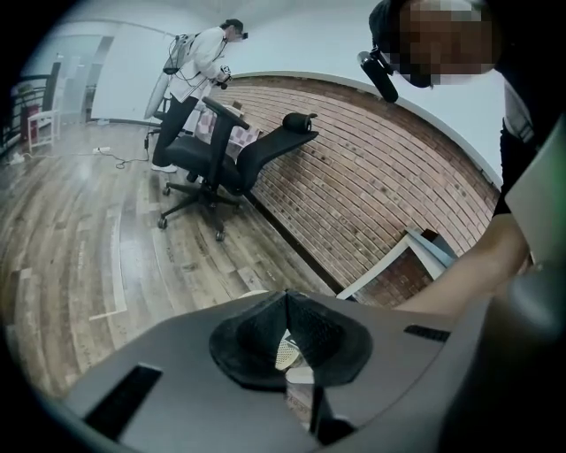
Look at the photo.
**Question:** Which object lies further away from the lens, point x=235, y=127 or the brick wall at x=371, y=194?
**Answer:** Point x=235, y=127

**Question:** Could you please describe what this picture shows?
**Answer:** A wide-angle view from a gripper shows a room with a wood-look floor, a brick-patterned wall, a black office chair and two people wearing head-mounted gear.

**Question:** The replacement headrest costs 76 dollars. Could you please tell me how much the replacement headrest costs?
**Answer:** 76 dollars

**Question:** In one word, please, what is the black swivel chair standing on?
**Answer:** Floor

**Question:** Distance of the office chair at x=220, y=155 from the lens? A rough figure will do.
**Answer:** Around 56 centimeters

